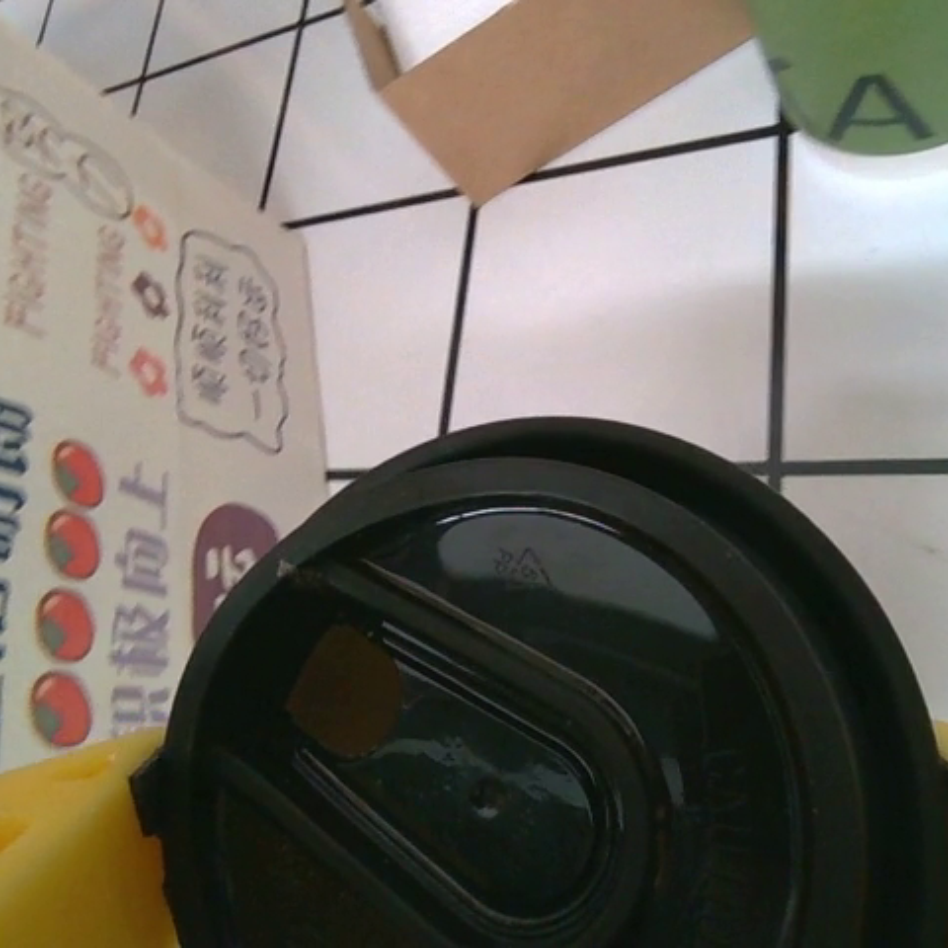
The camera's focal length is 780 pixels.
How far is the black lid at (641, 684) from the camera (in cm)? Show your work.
Physical span: about 7.9 cm
Opposite edges: (182, 684), (917, 684)
Span in the image = 917 - 182 = 735 px
Distance = focal length * physical span / span in the image = 780 * 7.9 / 735 = 8.4 cm
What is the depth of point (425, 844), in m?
0.083
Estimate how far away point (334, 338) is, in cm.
27.5
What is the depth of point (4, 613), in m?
0.148
